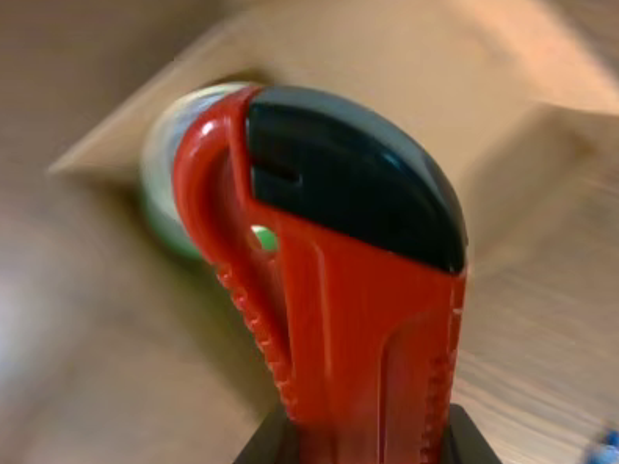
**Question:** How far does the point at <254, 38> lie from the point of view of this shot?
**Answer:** The camera is 0.306 m from the point at <254, 38>.

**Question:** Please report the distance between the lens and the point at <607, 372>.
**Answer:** 0.332 m from the camera.

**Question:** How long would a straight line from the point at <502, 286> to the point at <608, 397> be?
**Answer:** The distance is about 0.107 m.

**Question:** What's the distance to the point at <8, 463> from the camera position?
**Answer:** About 0.402 m.

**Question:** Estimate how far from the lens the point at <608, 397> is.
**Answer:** It's 0.331 m away.

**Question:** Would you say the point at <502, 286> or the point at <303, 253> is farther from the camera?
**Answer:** I'd go with the point at <502, 286>.

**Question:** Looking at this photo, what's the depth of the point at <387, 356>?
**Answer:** The camera is 0.072 m from the point at <387, 356>.

